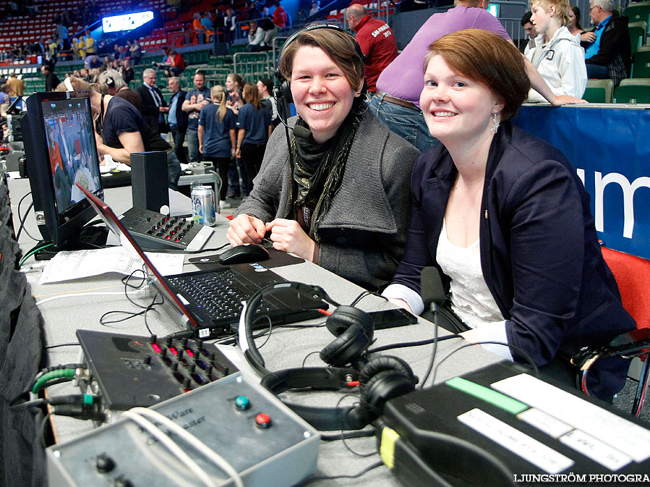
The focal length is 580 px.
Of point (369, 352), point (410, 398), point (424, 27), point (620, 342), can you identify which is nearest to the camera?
point (410, 398)

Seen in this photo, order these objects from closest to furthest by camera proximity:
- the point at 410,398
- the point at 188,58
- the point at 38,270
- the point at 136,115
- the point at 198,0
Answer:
the point at 410,398
the point at 38,270
the point at 136,115
the point at 188,58
the point at 198,0

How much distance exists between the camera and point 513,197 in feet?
4.12

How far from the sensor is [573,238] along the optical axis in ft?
3.96

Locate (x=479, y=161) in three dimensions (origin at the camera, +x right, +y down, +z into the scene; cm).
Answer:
(38, -20, 141)

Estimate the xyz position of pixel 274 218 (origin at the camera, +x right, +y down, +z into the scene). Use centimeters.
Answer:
(-18, -9, 199)

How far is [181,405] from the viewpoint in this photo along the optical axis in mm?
681

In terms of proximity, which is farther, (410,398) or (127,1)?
(127,1)

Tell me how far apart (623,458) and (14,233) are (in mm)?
2107

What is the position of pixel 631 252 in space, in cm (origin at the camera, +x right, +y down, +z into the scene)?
(129, 4, 246)

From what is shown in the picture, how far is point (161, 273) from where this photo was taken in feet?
4.77

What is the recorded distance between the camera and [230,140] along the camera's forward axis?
22.7 ft

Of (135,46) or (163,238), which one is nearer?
(163,238)

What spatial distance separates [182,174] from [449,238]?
2553mm

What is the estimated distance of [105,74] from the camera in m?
6.09

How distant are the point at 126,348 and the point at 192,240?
0.93 m

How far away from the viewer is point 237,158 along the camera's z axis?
718cm

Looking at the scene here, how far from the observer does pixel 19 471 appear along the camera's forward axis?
0.98 metres

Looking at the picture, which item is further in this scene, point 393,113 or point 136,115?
point 136,115

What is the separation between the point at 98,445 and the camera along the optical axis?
1.99ft

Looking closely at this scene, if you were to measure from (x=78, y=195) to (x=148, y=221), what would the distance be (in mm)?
229

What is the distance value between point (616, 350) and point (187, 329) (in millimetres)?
897

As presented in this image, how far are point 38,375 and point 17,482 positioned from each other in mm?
276
